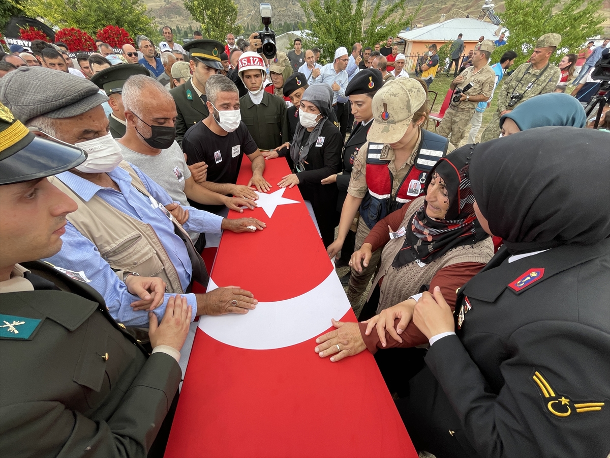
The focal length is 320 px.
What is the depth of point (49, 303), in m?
0.56
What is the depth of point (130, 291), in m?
0.80
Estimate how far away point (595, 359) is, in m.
0.50
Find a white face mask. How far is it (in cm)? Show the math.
Location: (100, 155)
Endpoints: (76, 167), (120, 146)
Span in the image = √((120 − 76)² + (167 − 146)²) = 49 px
True span ≈ 12.7 cm
Depth = focal length × true span ÷ span in the image = 320 × 12.7 ÷ 49 = 82.9 cm
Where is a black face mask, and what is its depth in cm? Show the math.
Location: (158, 135)
Endpoints: (133, 115), (173, 142)
Span in the image = √((173 − 133)² + (142 − 115)²) = 48 px
True span ≈ 16.7 cm
Depth = focal length × true span ÷ span in the image = 320 × 16.7 ÷ 48 = 111.3 cm
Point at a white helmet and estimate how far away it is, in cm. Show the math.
Location: (252, 65)
Endpoints: (246, 52), (261, 89)
Span in the image = √((261 − 246)² + (89 − 52)²) = 40 px
True span ≈ 23.0 cm
Depth = focal length × true span ÷ span in the image = 320 × 23.0 ÷ 40 = 184.0 cm
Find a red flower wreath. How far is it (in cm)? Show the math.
Location: (75, 39)
Endpoints: (55, 33), (94, 46)
Span in the image = √((94 − 55)² + (46 − 33)²) = 41 px
True span ≈ 52.9 cm
Depth = focal length × true span ÷ span in the image = 320 × 52.9 ÷ 41 = 412.9 cm
